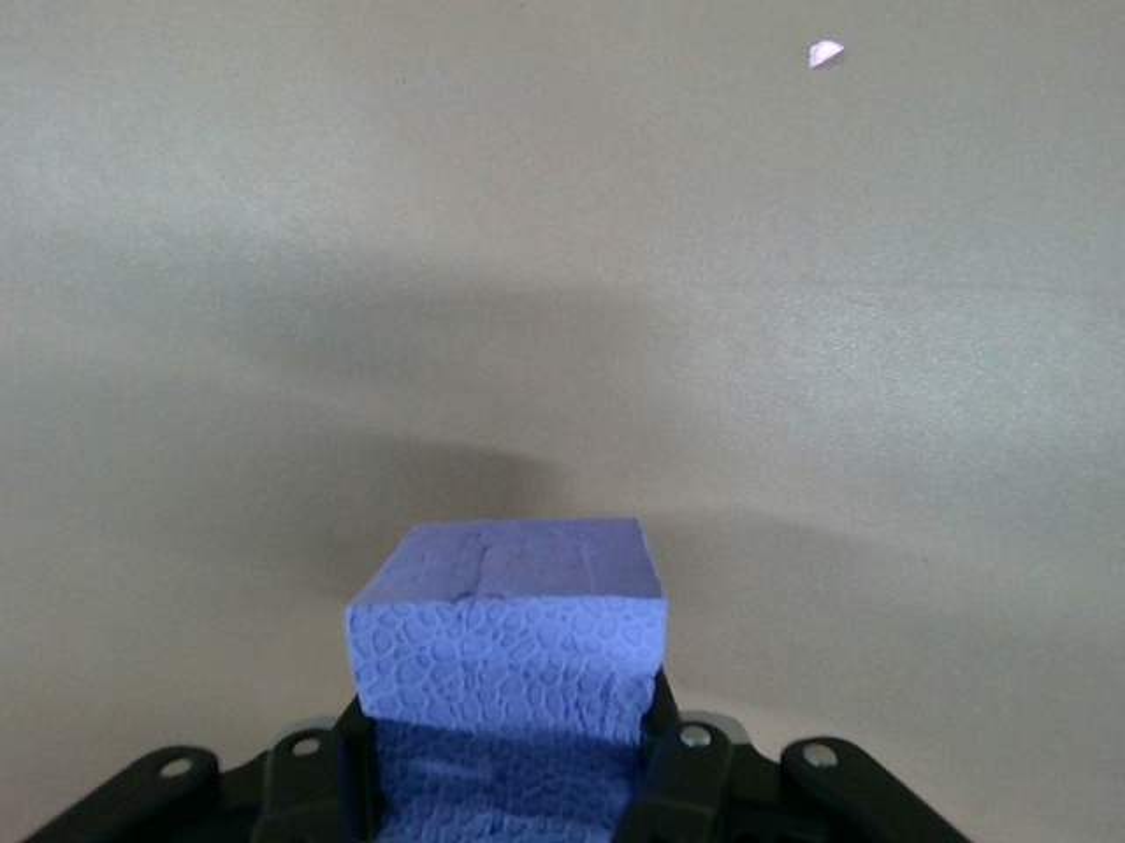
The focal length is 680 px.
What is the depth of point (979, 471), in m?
0.23
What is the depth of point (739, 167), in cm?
22.5
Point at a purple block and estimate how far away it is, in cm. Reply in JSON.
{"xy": [498, 627], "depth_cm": 11.6}
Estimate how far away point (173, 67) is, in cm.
23.7
